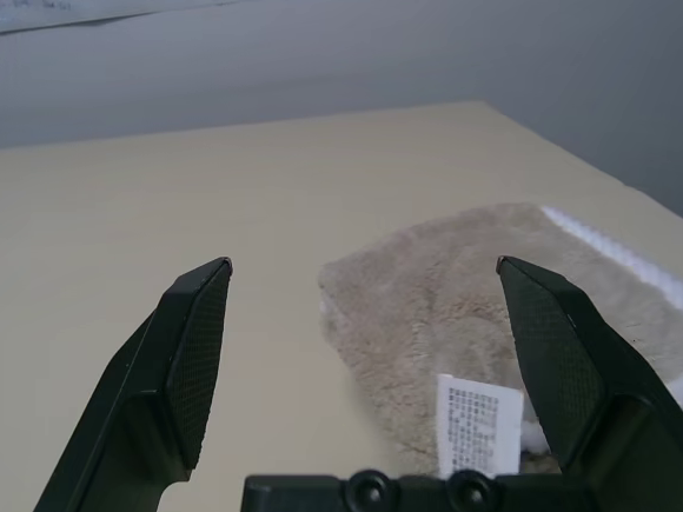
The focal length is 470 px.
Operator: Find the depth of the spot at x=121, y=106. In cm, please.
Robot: 82.2
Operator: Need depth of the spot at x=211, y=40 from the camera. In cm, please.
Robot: 78.2
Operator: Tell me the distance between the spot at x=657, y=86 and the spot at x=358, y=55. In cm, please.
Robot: 57.2
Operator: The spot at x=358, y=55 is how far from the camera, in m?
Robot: 0.821
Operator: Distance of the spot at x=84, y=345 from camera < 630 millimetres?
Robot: Yes
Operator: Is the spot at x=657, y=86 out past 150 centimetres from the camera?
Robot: No
